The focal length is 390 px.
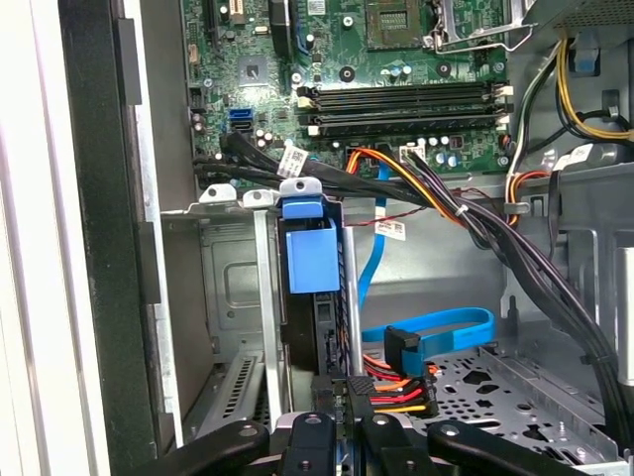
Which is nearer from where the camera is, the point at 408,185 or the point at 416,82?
the point at 408,185

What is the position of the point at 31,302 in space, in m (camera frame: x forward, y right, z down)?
(0.320, -0.234, 0.049)

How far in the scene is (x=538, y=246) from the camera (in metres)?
0.264

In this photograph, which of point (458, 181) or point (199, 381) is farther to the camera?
point (458, 181)

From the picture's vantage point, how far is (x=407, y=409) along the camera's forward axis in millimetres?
172

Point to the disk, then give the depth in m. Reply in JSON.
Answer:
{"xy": [323, 337], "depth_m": 0.174}

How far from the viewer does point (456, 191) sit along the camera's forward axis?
314 mm

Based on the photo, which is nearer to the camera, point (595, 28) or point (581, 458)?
point (581, 458)

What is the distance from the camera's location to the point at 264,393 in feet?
0.835

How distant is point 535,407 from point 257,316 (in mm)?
204

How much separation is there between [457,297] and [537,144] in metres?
0.141

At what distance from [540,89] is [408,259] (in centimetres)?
16.6

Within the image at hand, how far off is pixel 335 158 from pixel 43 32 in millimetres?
253

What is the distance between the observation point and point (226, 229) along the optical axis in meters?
0.317

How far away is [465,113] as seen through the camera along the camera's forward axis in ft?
0.969

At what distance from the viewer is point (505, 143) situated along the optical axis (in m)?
0.299

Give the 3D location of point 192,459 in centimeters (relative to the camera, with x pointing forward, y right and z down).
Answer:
(8.9, -2.8, 4.9)

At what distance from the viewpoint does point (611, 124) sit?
12.54 inches
